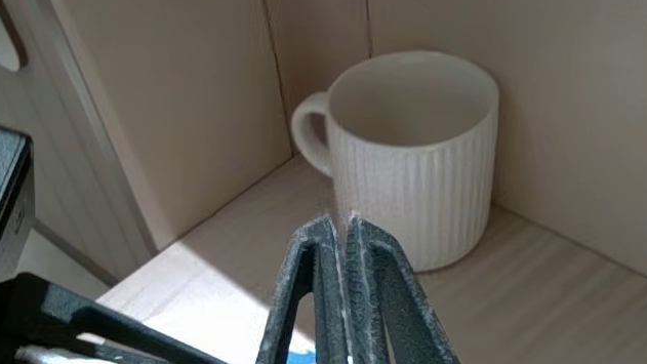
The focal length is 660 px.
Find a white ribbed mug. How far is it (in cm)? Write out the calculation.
Position in the image: (407, 106)
Edges: (364, 61), (475, 244)
Span in pixels = √((475 − 364)² + (244 − 61)²) = 214 px
Physical span ≈ 12.5 cm
Distance from the camera = focal length × physical span / span in pixels = 660 × 12.5 / 214 = 38.6 cm
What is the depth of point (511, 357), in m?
0.347
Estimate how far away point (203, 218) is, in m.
0.455
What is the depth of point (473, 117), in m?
0.369
